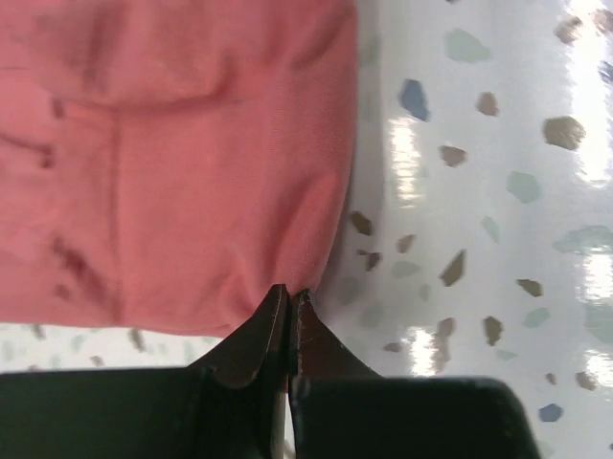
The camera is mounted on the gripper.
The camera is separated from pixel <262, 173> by 18 centimeters.
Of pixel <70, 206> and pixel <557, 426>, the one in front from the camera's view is pixel <557, 426>.
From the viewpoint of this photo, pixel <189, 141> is 20 centimeters away.
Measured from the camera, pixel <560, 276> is 15 centimeters away.
